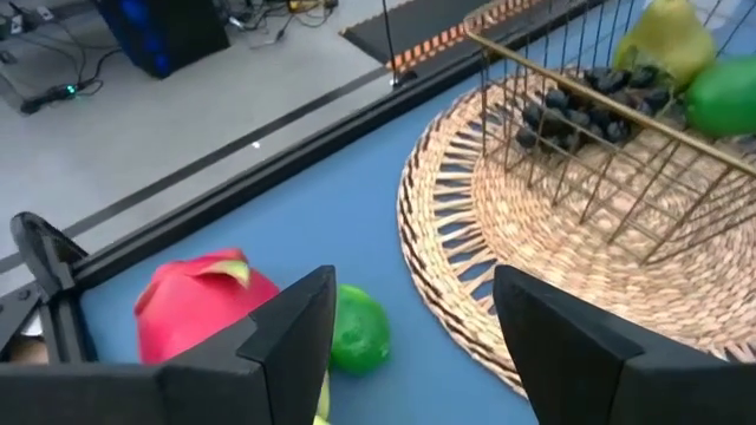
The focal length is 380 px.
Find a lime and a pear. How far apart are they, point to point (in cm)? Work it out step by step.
Lime: pixel (722, 96), depth ~ 31.7 cm
Pear: pixel (667, 34), depth ~ 33.7 cm
Difference across the image ~ 6.8 cm
Depth difference = 33.7 - 31.7 = 2.0 cm
Distance = sqrt(difference across the image**2 + depth difference**2) = sqrt(6.8**2 + 2.0**2) = 7.1 cm
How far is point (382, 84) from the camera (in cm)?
187.2
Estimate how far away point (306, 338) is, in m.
0.08
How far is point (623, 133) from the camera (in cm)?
34.4
